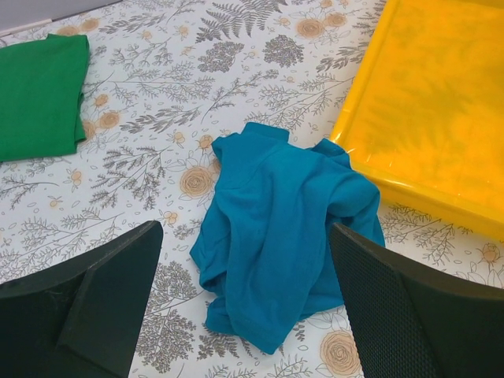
Input: Report the depth value at the fabric located at (261, 252). Give it in meters.
Output: About 0.262 m.
Input: Side offset from my fingertips to the fabric located at (261, 252), in meters?
Output: Right by 0.015 m.
